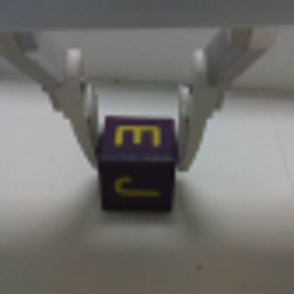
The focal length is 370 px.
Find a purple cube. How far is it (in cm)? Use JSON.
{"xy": [138, 155], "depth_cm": 16.2}
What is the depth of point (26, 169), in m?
0.203
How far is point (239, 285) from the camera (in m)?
0.157
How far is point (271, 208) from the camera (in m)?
0.188
